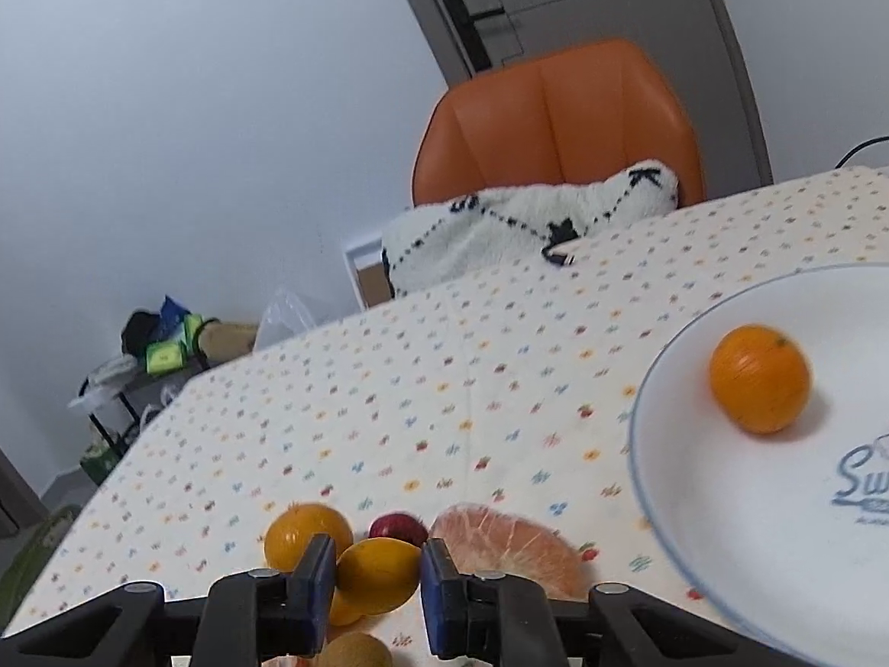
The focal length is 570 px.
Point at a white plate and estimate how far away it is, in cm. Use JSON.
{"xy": [754, 543], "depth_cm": 15.8}
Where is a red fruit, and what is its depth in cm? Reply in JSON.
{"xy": [402, 522], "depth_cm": 22.8}
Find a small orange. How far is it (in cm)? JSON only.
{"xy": [758, 371], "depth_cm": 17.6}
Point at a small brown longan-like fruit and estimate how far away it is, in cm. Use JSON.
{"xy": [355, 664], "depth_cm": 18.1}
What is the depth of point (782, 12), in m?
0.846
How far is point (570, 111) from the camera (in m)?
0.771
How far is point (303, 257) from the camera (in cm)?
177.6
